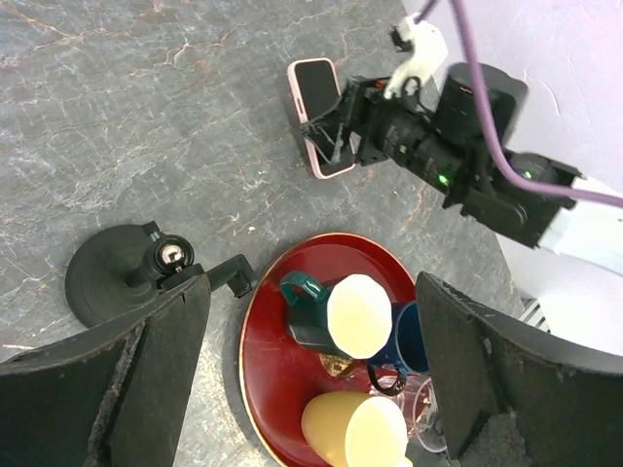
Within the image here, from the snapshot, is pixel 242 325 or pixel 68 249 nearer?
pixel 68 249

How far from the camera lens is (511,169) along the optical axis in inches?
12.50

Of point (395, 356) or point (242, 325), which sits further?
point (395, 356)

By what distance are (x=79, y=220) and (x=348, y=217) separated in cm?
33.3

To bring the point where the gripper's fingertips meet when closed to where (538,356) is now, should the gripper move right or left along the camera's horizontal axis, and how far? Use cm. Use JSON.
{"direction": "right", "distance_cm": 4.4}

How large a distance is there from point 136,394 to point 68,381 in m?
0.027

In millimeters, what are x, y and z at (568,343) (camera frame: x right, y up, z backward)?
(55, -24, -83)

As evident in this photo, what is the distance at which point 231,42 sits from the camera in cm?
50.2

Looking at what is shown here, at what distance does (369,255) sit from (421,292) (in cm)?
40.7

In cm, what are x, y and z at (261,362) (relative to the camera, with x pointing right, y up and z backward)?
(-6.3, -14.4, -43.0)

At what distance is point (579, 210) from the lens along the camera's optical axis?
31.4 cm

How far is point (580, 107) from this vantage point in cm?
62.5

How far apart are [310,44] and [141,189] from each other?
0.350m

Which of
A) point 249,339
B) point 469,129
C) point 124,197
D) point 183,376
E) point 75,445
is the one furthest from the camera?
point 249,339

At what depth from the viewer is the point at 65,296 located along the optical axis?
13.57 inches

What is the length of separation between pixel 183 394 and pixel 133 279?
26.8 cm

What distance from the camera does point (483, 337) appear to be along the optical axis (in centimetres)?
9.1

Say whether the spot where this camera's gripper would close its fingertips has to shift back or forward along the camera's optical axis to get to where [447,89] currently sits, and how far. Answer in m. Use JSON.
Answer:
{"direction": "forward", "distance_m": 0.175}

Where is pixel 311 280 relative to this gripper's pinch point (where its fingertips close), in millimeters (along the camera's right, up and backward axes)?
(-3, -27, -226)

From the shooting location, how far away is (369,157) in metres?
0.435

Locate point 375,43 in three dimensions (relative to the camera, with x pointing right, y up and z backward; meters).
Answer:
(0.103, 0.340, -0.672)

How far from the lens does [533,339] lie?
3.32 inches

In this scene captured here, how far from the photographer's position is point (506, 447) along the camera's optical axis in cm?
8.0

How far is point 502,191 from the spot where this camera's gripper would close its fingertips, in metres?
0.257

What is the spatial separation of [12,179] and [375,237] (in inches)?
17.16

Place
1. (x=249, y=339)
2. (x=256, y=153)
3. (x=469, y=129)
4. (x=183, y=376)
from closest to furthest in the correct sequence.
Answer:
1. (x=183, y=376)
2. (x=469, y=129)
3. (x=249, y=339)
4. (x=256, y=153)

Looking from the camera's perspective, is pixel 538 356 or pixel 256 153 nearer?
pixel 538 356
